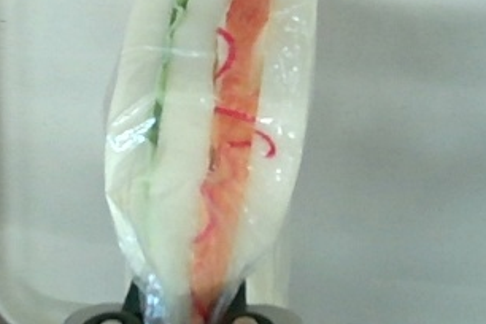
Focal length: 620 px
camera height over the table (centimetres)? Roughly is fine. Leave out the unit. 26
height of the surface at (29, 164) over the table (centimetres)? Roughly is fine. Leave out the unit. 0
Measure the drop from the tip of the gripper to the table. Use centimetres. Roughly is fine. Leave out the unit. 12
